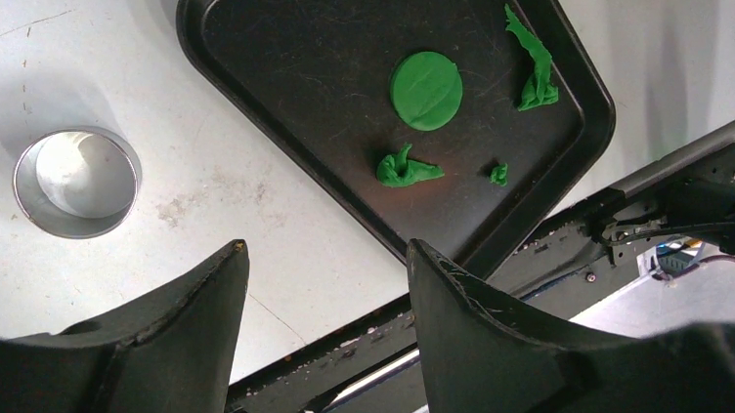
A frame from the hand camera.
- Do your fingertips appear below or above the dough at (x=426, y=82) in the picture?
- below
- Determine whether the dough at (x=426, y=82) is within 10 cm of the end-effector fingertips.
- no
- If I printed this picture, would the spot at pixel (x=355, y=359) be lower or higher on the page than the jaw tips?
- lower
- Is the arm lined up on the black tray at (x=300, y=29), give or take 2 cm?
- no
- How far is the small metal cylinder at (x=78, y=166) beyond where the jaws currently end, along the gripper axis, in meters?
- around 0.118 m
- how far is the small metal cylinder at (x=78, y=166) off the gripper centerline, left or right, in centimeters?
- left 17.2 cm
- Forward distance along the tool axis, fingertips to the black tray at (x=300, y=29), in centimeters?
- around 20.7 cm
